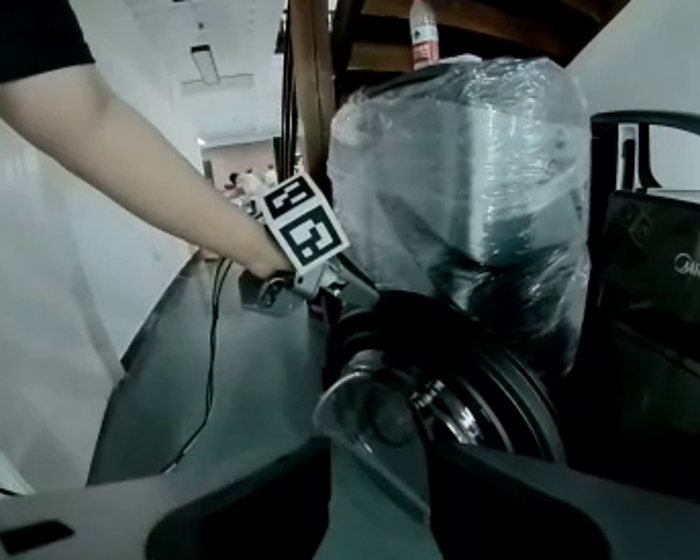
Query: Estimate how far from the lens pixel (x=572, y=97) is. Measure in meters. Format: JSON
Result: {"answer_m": 0.524}
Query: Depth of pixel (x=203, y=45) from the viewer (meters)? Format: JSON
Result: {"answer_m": 2.450}
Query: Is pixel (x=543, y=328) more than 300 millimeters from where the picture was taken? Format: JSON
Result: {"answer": true}
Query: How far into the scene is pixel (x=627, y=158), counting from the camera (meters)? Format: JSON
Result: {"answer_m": 0.758}
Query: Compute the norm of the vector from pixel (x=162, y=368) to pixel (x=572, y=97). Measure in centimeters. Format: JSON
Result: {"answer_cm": 211.8}
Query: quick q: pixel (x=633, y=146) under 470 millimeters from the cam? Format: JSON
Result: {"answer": false}
